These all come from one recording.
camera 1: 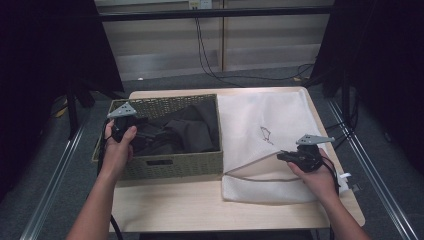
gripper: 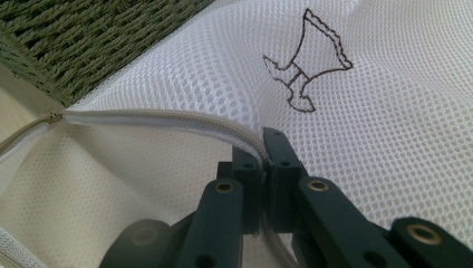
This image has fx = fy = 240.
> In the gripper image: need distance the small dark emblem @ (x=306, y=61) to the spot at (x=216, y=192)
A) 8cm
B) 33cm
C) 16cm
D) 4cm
C
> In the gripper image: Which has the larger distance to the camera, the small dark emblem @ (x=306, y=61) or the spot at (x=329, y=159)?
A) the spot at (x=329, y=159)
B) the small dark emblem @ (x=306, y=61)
B
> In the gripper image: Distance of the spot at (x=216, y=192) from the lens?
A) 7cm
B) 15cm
A
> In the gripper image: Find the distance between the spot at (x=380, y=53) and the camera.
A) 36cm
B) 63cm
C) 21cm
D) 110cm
C
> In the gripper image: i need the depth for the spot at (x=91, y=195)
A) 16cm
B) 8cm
A
